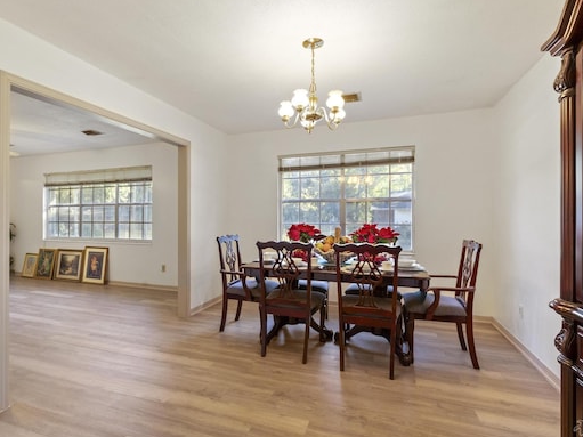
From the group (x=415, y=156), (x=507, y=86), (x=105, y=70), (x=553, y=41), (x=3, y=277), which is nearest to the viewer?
(x=553, y=41)

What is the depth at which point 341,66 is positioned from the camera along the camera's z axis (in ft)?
8.76

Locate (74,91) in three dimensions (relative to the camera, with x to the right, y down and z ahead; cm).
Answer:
(-173, -101, 235)

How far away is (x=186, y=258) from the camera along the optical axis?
3.80 metres

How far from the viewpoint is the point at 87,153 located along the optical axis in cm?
552

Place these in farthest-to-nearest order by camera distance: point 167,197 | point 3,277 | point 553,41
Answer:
point 167,197
point 3,277
point 553,41

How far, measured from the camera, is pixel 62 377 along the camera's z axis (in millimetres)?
2284

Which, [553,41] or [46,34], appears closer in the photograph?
[553,41]

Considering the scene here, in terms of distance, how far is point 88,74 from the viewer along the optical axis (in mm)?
2474

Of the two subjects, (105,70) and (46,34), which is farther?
(105,70)

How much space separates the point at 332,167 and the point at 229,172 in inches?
63.1

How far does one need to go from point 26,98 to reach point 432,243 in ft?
16.1

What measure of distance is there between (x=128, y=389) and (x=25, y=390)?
2.32ft

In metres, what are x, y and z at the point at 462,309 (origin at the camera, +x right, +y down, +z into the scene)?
(1.36, 0.73, 2.60)

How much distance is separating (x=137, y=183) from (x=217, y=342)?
142 inches

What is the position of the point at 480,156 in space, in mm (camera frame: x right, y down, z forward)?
(2230, -736, 3833)

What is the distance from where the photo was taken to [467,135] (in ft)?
12.7

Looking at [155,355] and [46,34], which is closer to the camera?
[46,34]

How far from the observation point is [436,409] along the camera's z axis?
204 cm

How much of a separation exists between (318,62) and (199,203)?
2.35 metres

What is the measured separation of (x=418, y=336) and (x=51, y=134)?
5599 millimetres

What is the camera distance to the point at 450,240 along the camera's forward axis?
3959mm

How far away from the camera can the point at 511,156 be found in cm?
328
